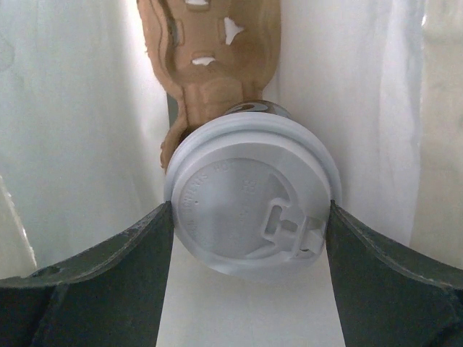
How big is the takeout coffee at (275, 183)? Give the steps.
Real size ≈ 8.2 cm
Endpoints: (179, 239), (329, 153)
Size in the image = √((329 - 179)² + (239 - 153)²) = 173 px
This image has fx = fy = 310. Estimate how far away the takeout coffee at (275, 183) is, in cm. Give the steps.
Distance = focal length × real size / size in the image = 310 × 8.2 / 173 = 14.7 cm
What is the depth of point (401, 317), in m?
0.07
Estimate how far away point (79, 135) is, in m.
0.25
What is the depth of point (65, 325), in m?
0.06
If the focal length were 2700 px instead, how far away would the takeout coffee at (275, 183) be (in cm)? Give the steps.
Distance = focal length × real size / size in the image = 2700 × 8.2 / 173 = 128.0 cm
